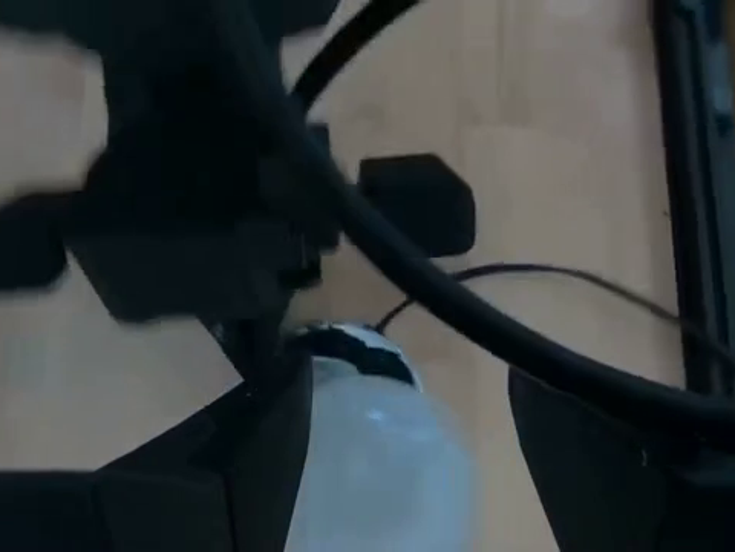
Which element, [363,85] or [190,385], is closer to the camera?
[190,385]

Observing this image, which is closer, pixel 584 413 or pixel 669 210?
pixel 584 413

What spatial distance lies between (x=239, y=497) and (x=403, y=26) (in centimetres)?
29.8

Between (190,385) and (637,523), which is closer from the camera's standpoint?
(637,523)

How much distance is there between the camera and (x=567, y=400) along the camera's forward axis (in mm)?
79

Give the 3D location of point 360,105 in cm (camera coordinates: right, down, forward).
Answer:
(-0.4, -9.9, 28.9)

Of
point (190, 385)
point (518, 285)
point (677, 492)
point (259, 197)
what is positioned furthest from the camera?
point (518, 285)

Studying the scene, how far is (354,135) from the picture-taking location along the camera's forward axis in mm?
286

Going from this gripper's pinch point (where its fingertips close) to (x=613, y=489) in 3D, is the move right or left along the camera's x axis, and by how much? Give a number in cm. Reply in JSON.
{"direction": "right", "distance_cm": 2.5}

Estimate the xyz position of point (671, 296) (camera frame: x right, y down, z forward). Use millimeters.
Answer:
(180, 12, 297)

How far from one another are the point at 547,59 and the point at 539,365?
0.289 m

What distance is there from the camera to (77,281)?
256 millimetres

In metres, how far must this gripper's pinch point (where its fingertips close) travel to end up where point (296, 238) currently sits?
0.044

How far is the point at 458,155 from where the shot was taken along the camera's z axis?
292 millimetres

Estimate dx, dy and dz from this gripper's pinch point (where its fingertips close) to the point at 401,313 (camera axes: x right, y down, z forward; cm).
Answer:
(1.0, 0.2, 16.7)

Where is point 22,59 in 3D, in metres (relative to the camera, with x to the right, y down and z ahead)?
(-0.189, -0.119, 0.268)

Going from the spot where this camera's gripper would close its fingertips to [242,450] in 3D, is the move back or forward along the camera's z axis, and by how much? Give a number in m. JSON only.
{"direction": "back", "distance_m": 0.046}

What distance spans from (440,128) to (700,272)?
0.569ft

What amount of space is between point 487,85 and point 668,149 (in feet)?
0.395

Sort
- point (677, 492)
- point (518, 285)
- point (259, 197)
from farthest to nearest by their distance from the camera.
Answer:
point (518, 285) → point (259, 197) → point (677, 492)

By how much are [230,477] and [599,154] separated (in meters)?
0.306

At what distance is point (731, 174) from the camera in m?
0.293

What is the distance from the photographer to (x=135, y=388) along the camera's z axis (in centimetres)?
25.3

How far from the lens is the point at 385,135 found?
288 mm

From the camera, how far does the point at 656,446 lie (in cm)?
6.4

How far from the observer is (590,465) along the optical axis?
7.4 cm
